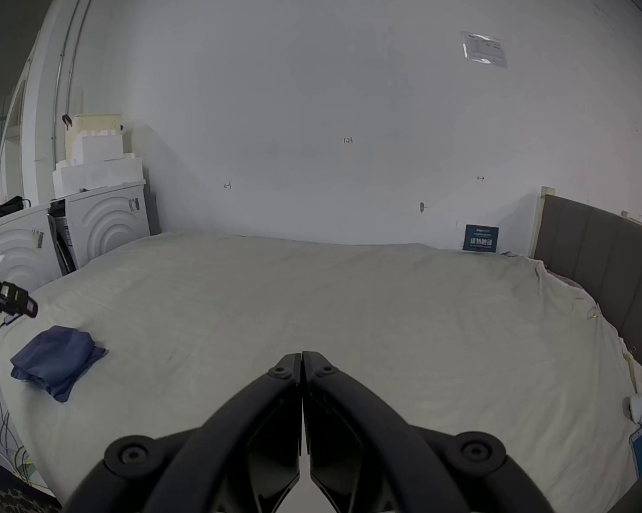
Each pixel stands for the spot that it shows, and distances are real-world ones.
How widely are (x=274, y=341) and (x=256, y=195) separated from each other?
0.900 metres

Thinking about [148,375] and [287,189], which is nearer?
[148,375]

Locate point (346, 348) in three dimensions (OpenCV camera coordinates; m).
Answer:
(0.051, 0.180, 0.449)

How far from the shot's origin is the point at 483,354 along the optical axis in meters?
0.395

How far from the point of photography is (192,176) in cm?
123.8

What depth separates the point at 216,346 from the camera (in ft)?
1.435

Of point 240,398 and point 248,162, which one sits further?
point 248,162

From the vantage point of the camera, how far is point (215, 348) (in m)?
0.431

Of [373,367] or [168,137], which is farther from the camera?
[168,137]

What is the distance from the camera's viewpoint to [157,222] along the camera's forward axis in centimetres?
142.6

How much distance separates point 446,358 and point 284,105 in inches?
45.72

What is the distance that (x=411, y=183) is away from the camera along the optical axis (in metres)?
0.996

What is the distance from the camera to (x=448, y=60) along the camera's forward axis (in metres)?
0.744

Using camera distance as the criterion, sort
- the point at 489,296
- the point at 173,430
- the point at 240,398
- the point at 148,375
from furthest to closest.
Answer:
the point at 489,296, the point at 148,375, the point at 173,430, the point at 240,398

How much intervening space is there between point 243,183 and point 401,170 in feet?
2.568

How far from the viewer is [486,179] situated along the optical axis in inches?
35.38

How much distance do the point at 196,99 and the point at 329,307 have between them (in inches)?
52.90

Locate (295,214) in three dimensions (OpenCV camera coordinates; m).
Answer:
(-0.127, -0.205, 1.171)

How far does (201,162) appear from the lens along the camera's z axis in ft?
3.923

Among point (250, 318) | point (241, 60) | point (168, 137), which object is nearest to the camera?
point (250, 318)

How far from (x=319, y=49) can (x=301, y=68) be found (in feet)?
0.417

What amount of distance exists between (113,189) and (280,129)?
1001 mm

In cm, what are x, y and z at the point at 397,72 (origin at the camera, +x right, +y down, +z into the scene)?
(35.0, -80.4, 82.7)
